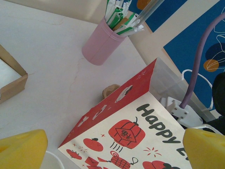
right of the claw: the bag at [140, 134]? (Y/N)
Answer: Y
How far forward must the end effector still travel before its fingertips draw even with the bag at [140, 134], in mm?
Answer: 71 millimetres
